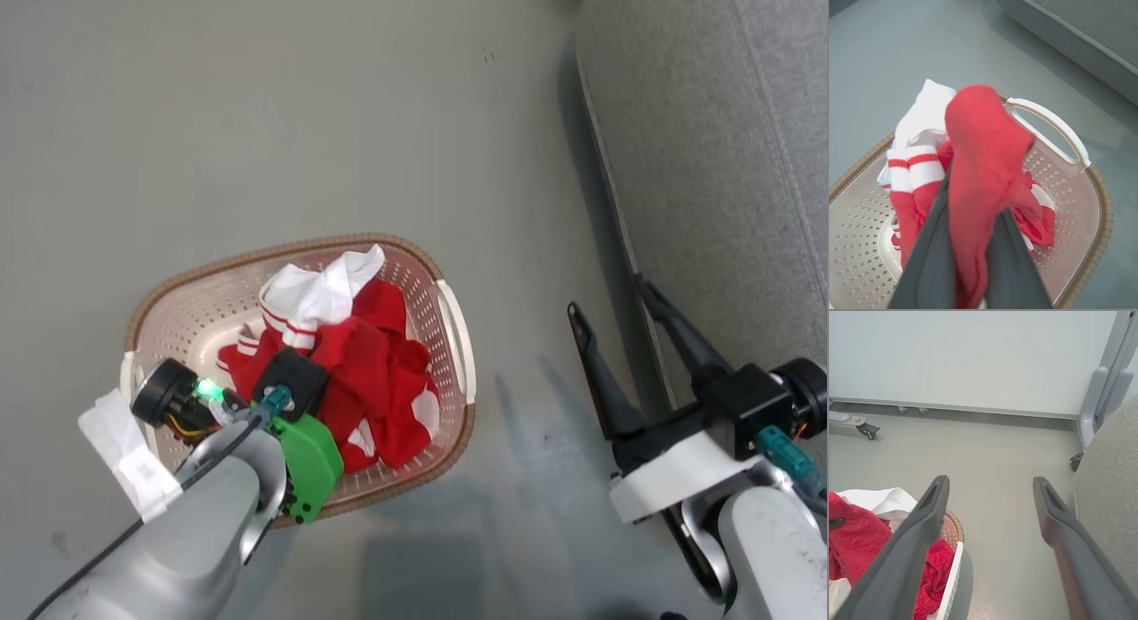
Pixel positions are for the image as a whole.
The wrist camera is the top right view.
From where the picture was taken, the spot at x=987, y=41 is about 47.9 cm away.
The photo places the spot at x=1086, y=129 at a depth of 42.1 cm.
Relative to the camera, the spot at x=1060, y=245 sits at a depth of 28.1 cm.
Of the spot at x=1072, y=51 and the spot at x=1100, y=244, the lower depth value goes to the spot at x=1100, y=244.
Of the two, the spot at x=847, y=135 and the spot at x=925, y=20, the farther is the spot at x=925, y=20.
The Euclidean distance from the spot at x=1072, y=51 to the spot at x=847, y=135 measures 46.8 cm.
